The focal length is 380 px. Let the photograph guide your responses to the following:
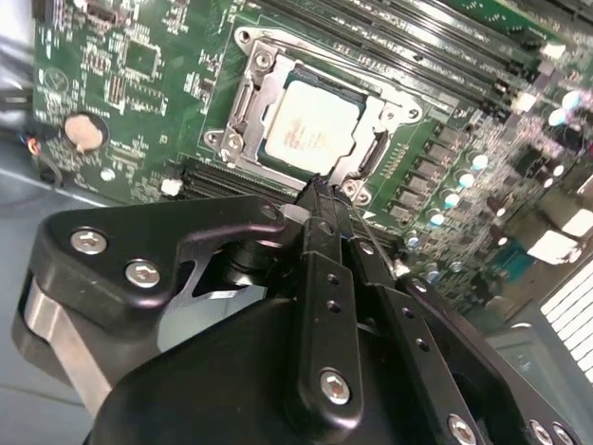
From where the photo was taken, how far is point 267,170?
216 mm

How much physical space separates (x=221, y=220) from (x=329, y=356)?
45mm

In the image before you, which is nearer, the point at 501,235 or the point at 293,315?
the point at 293,315

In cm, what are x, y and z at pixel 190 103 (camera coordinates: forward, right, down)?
(19.9, -5.6, -6.3)

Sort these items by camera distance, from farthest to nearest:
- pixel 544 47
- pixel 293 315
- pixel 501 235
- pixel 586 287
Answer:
pixel 501 235 > pixel 586 287 > pixel 544 47 > pixel 293 315

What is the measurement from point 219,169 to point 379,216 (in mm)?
101

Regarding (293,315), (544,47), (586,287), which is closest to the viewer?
(293,315)

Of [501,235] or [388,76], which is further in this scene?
[501,235]

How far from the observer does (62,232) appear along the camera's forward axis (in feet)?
0.23

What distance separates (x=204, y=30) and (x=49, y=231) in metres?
0.15

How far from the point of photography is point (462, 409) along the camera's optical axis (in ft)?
0.23

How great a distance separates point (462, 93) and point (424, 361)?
15.7 centimetres

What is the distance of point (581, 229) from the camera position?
0.657 feet

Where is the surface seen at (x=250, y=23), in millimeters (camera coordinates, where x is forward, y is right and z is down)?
(177, -22, -94)

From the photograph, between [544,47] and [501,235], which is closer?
[544,47]

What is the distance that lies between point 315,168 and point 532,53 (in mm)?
116

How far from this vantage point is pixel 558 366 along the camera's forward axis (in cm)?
19.6

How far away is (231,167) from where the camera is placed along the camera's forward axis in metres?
0.21

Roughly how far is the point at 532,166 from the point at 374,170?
85mm

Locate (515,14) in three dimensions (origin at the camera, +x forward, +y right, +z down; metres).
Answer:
(0.146, 0.086, -0.082)

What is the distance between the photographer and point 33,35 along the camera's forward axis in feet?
0.64

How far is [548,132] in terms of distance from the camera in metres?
0.20

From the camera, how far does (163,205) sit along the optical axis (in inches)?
3.54
